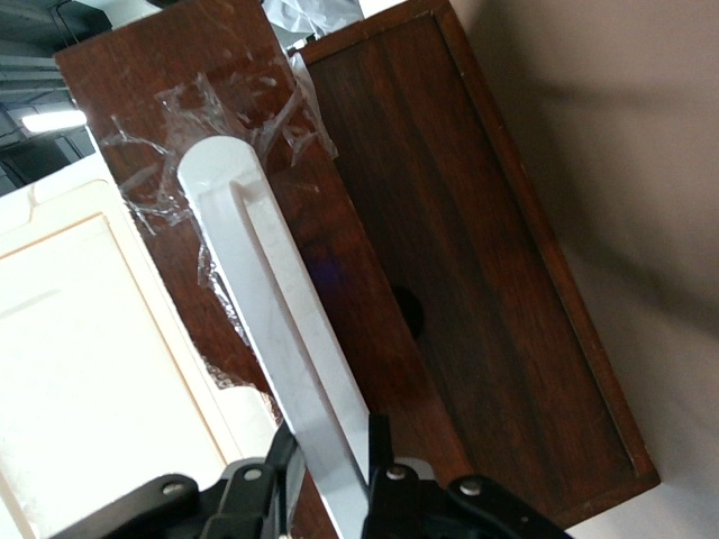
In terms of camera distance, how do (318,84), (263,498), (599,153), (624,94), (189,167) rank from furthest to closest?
(318,84) > (599,153) > (624,94) > (189,167) > (263,498)

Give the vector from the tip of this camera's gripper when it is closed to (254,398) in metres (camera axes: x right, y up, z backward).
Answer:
(-0.057, -0.026, -0.114)

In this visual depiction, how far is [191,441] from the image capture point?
279 millimetres

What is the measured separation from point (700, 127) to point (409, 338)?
126 mm

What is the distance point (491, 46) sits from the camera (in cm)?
25.4

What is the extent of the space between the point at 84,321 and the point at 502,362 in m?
0.266

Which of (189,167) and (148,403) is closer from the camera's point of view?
(189,167)

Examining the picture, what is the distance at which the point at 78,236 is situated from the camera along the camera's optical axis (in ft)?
0.872

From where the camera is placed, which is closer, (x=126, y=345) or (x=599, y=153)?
(x=599, y=153)

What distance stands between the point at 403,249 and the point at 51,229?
0.217 m

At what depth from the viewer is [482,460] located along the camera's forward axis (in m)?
0.286

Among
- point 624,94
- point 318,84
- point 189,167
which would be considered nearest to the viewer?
point 189,167

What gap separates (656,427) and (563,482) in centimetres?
6.9

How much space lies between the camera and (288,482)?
0.128m

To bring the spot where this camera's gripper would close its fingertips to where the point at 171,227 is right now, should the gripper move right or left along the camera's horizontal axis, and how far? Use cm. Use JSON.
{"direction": "left", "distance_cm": 6.1}

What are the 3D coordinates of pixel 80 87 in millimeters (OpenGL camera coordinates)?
(-106, 71, -162)

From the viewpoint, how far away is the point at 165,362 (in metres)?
0.274

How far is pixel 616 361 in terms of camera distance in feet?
0.905

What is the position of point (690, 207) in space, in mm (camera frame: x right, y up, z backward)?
(127, 27, -168)

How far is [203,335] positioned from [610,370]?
0.256m

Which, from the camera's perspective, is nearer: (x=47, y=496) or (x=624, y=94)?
(x=624, y=94)

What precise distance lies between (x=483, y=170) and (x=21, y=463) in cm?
34.8

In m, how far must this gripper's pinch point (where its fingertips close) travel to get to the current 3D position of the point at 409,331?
0.045

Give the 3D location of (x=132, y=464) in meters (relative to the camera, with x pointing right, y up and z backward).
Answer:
(-0.149, -0.122, -0.280)

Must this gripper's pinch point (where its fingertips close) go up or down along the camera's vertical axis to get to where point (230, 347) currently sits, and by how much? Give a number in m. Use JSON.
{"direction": "up", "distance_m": 0.024}

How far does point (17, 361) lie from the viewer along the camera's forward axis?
273 mm

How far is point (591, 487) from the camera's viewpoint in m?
0.292
